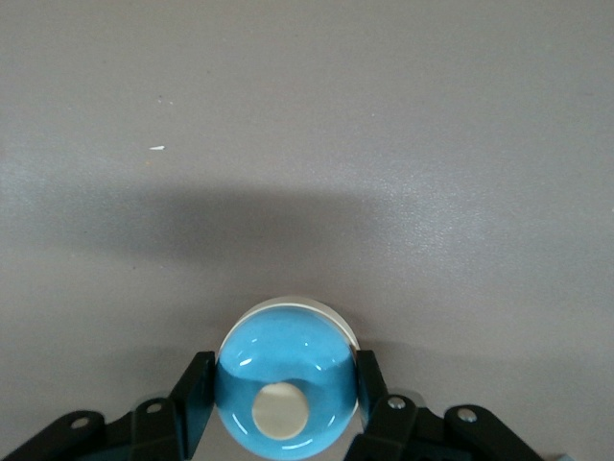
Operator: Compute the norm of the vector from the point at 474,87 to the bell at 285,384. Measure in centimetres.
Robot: 14
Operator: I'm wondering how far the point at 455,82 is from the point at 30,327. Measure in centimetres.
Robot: 22
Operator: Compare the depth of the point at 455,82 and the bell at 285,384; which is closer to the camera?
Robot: bell at 285,384
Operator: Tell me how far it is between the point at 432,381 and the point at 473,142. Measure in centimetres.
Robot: 11
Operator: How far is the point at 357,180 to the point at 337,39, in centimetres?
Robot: 6
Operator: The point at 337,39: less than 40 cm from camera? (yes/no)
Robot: yes
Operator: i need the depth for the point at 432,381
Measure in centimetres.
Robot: 16
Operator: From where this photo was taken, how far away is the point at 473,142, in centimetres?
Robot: 16
